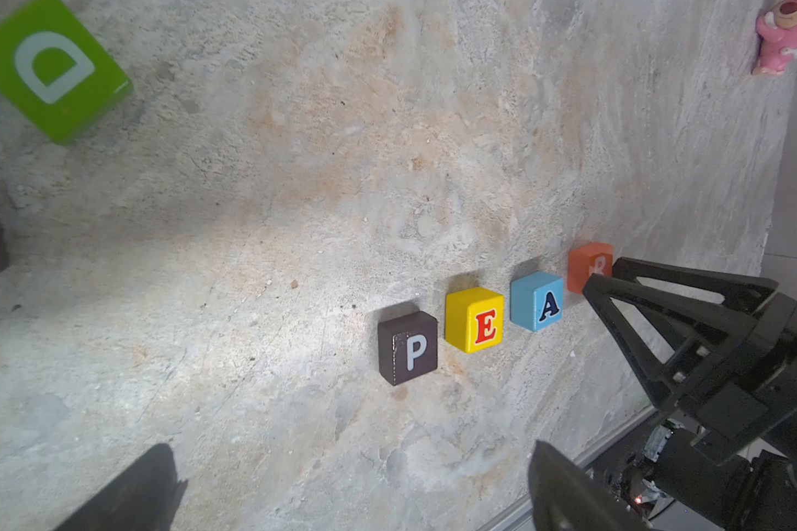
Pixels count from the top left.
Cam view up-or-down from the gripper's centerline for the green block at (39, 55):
up
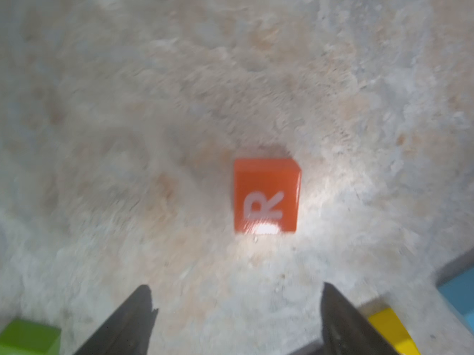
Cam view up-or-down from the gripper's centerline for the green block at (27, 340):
down
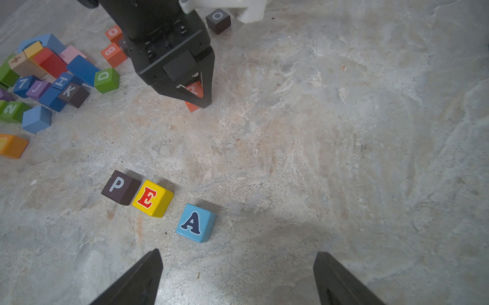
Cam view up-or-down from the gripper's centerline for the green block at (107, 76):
up
